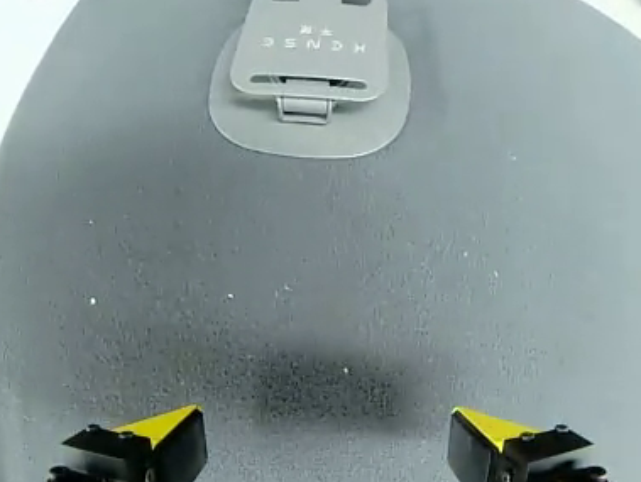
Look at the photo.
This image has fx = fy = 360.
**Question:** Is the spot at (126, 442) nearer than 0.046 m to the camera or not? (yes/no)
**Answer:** No

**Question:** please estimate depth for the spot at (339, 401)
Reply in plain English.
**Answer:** 0.114 m.

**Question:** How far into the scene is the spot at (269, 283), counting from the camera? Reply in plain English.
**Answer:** Depth: 0.123 m.

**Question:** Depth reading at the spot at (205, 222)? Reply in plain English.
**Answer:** About 0.127 m.

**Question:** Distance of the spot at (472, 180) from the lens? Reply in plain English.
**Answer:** Roughly 0.133 m.

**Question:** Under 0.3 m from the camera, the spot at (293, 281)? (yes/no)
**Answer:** Yes

